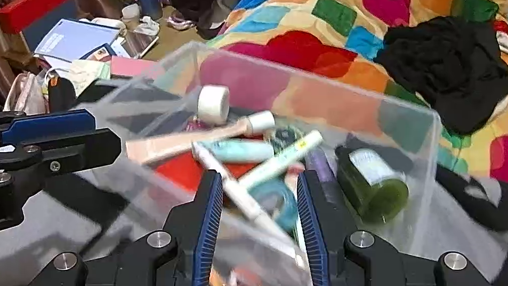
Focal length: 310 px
camera depth of the slim white pen at (249, 207) (cm): 19.3
grip width for the white tape roll (cm): 3.1
more distant of the red box / the green bottle: red box
